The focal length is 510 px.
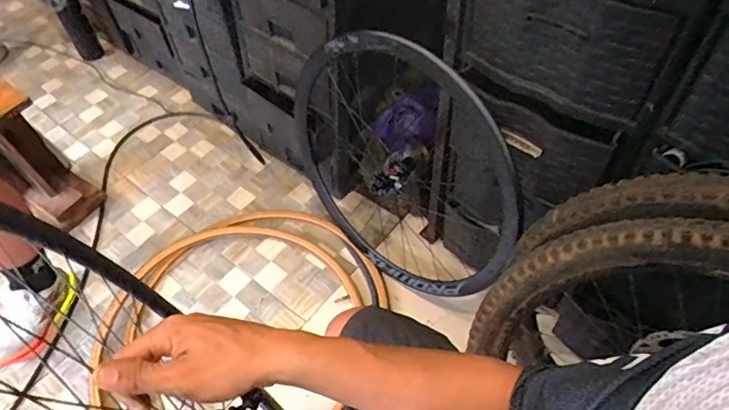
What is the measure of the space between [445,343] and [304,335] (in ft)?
1.164

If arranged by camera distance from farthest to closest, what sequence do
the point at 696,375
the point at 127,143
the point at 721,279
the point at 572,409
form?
the point at 127,143 > the point at 721,279 > the point at 572,409 > the point at 696,375

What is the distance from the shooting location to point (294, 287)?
1.327 meters

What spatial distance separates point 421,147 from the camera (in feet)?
4.109

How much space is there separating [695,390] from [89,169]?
1747 millimetres

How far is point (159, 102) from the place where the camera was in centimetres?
182.4

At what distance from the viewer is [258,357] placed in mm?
387

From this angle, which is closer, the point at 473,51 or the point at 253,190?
the point at 473,51

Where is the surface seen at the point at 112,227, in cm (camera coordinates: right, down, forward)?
(-72.2, 6.5, 146.1)

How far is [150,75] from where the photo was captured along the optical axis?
6.348ft

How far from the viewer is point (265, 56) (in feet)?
4.377

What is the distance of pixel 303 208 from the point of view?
1.490 meters

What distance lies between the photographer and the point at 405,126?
4.138ft

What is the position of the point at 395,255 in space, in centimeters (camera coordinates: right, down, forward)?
(8.2, 13.3, 135.3)

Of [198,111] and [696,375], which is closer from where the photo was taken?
[696,375]

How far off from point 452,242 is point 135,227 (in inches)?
35.41

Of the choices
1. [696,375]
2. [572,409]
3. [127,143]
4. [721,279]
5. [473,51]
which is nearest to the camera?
[696,375]

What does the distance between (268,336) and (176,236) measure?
1.127m

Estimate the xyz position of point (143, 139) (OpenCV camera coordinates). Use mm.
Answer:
(-727, -216, 1678)

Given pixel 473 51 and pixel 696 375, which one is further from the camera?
pixel 473 51

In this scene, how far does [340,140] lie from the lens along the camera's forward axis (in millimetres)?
1335

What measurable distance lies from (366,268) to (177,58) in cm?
95.3

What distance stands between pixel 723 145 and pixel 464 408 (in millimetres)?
537
